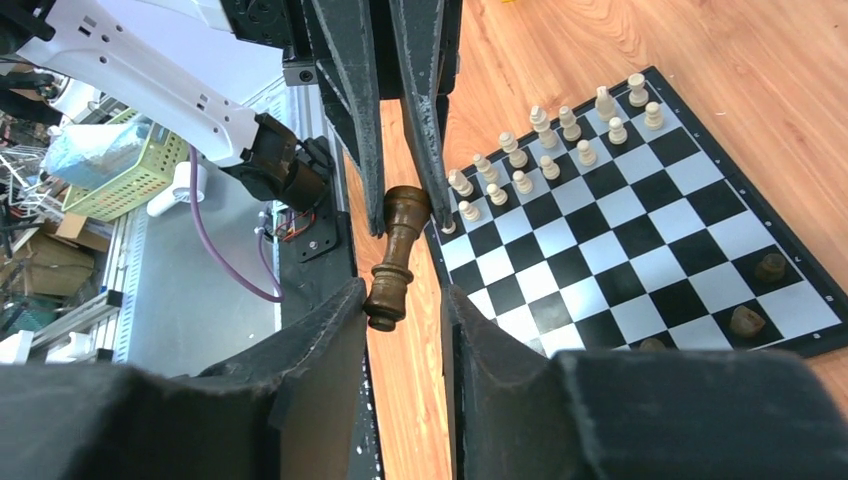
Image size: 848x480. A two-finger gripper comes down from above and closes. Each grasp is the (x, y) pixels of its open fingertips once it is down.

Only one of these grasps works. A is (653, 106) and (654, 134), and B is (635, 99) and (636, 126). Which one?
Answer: A

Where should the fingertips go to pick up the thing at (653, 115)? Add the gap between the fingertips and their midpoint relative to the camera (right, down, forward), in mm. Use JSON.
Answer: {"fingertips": [[638, 138], [670, 103]], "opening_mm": 42, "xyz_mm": [215, -107, 391]}

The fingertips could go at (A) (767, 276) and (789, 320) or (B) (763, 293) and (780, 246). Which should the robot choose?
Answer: B

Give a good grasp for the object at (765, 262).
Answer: [[762, 249], [780, 291]]

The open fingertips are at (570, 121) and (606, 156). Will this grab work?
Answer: No

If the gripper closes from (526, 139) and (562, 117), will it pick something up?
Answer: Yes

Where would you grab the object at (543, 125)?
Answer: [[537, 155], [551, 102]]

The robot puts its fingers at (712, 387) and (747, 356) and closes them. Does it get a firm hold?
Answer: No

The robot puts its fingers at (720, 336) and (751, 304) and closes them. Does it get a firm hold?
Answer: Yes

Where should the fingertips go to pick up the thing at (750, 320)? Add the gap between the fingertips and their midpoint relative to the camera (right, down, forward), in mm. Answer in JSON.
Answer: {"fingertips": [[729, 344], [759, 308]], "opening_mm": 33, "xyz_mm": [229, 63, 299]}

